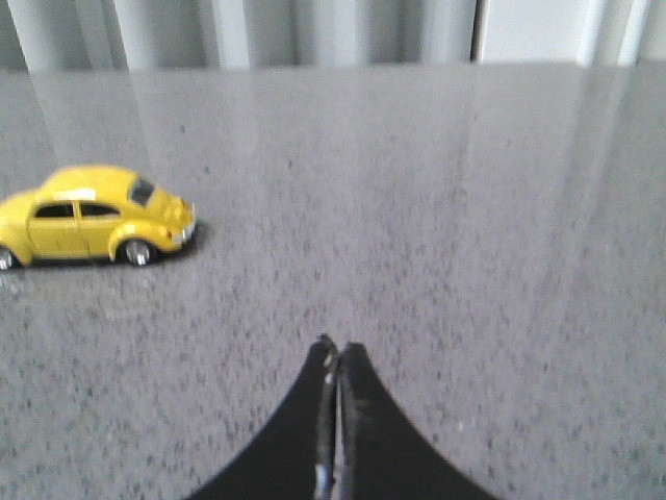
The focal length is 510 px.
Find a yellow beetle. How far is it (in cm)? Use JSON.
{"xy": [91, 210], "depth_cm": 25.2}
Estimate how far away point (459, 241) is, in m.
0.280
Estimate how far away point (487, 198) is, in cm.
32.2
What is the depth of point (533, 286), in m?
0.243
